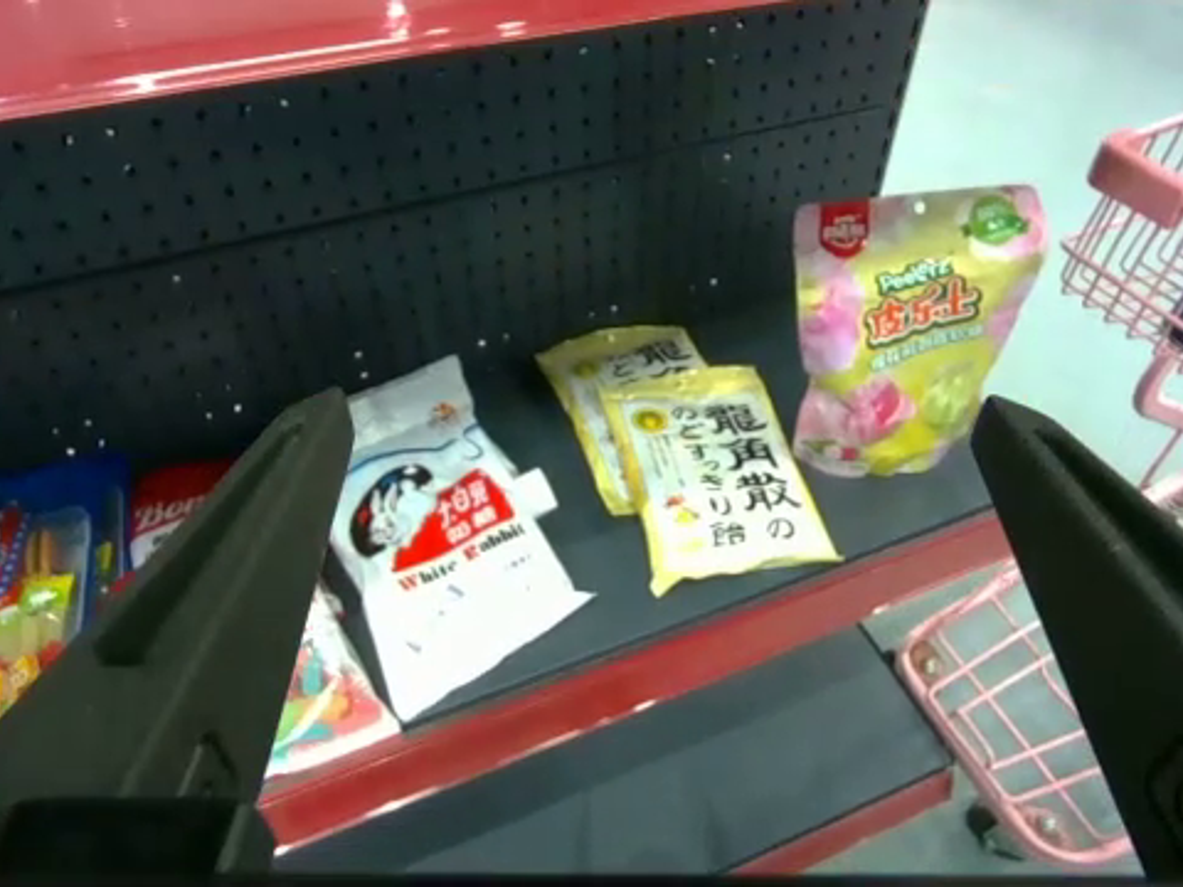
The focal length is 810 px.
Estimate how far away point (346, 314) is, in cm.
59.6
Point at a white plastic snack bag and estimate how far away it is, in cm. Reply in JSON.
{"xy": [437, 528], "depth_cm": 52.1}
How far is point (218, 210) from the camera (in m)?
0.515
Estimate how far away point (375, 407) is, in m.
0.569
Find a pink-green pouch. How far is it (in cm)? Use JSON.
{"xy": [905, 296], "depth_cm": 52.8}
